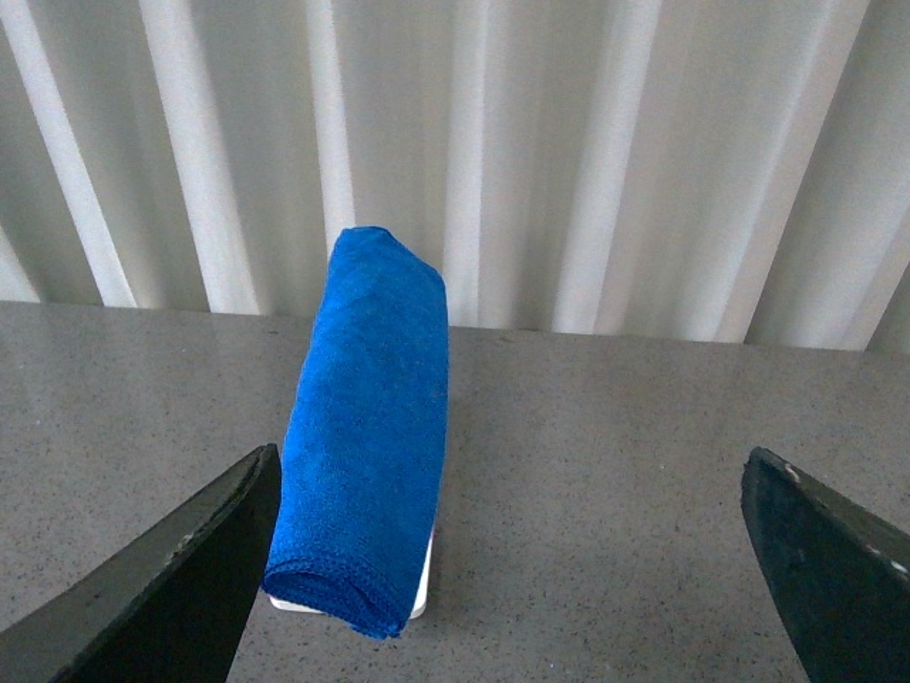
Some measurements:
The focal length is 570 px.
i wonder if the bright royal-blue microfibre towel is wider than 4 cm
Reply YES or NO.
YES

